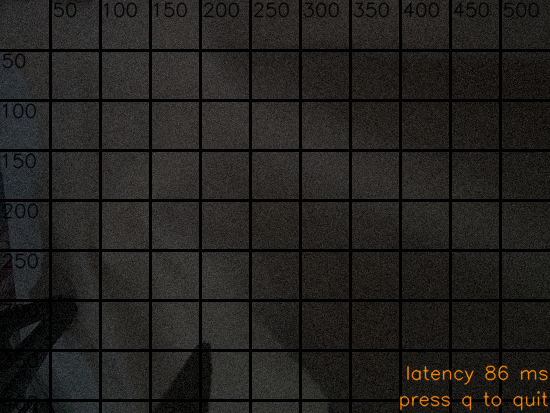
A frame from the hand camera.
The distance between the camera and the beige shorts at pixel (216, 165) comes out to 11 centimeters.
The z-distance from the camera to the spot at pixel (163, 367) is 16 centimeters.
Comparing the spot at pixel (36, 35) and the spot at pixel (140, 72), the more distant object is the spot at pixel (36, 35).
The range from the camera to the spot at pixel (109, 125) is 17 centimeters.
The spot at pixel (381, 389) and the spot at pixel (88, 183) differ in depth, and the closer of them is the spot at pixel (381, 389).
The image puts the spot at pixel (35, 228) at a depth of 35 centimeters.
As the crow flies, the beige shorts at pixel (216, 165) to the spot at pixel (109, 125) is 10 centimeters.
